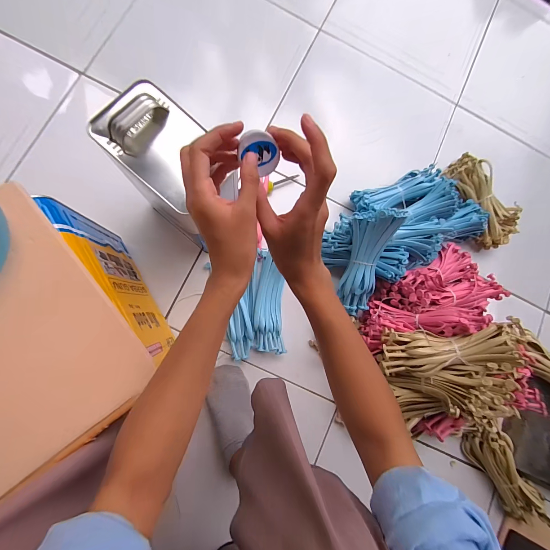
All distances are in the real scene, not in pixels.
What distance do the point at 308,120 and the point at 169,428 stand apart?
27.6cm

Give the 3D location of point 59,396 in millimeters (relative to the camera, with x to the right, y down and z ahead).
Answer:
(-283, 160, 351)

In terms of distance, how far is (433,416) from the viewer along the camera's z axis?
46.7 cm

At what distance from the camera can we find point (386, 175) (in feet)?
2.525

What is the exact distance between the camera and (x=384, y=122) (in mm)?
720

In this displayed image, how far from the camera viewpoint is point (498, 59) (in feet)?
3.513

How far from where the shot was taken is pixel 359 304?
1.736 ft

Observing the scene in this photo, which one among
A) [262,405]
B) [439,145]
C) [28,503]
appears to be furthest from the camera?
[439,145]

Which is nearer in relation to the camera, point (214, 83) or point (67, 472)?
point (67, 472)

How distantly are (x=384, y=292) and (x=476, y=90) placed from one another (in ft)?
4.058

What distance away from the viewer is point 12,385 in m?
0.316

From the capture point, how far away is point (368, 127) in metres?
0.751

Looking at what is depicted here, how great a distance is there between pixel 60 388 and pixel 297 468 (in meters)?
0.324

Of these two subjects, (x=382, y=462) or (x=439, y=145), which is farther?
(x=439, y=145)

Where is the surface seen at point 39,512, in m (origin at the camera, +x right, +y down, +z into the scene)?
(-0.189, 0.190, 0.214)

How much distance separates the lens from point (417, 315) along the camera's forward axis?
0.497 meters

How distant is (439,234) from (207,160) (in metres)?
0.473

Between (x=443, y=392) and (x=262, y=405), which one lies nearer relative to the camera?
(x=262, y=405)

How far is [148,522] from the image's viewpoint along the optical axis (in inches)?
8.25

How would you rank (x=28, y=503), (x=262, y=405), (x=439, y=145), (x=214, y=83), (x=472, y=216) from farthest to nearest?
(x=214, y=83)
(x=439, y=145)
(x=472, y=216)
(x=262, y=405)
(x=28, y=503)

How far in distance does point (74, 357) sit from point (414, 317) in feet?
1.816

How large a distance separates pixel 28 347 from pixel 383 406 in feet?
1.386

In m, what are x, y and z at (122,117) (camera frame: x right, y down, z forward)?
(-0.179, -0.185, 0.313)
